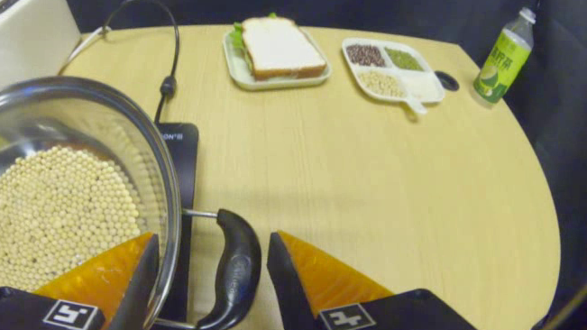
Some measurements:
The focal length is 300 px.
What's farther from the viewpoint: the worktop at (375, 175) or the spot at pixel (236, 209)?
The worktop at (375, 175).

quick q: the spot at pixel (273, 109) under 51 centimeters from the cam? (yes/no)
yes

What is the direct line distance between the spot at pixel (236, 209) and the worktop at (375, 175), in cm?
That's roughly 16.6 centimeters.

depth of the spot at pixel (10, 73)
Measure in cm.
Close to 22.3 centimeters.

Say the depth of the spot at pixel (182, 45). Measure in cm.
It's 41.4 centimeters away.

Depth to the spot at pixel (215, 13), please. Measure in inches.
Close to 20.5 inches.

